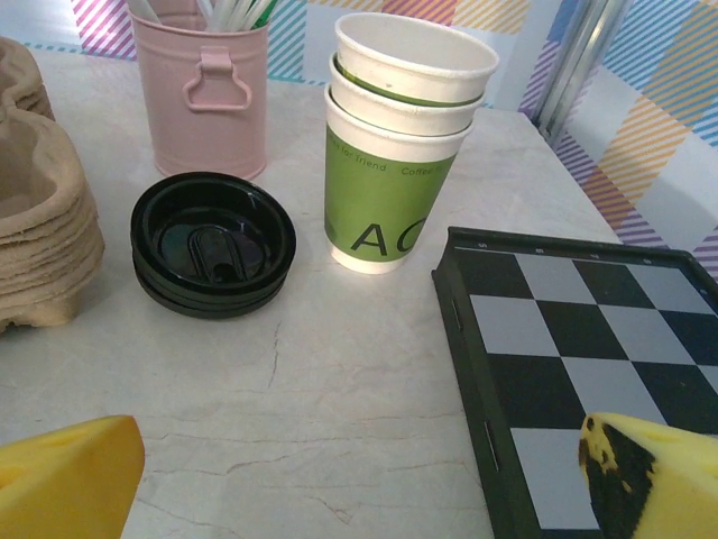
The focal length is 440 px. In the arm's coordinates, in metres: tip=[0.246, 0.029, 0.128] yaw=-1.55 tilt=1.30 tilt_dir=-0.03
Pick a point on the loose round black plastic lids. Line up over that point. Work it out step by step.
Loose round black plastic lids: pixel (214, 240)
Where the gripper would land: below the image
Gap right in the image: about -0.072 m
Gap up in the image: about 0.163 m
Image right, in the arm's axes = (cos(yaw), sin(yaw)) = (cos(-1.55), sin(-1.55)) = (0.021, -1.000)
Image up, in the arm's axes = (-sin(yaw), cos(yaw)) = (1.000, 0.021)
Move = gap right * image right + gap up * image up = -0.072 * (0.021, -1.000) + 0.163 * (1.000, 0.021) = (0.161, 0.075) m
Target = tip + move = (0.246, 0.029) + (0.161, 0.075) = (0.407, 0.104) m
Length of the move = sqrt(0.161^2 + 0.075^2) = 0.178 m
Lined up already (within 0.02 m)? 0.178 >= 0.02, so no
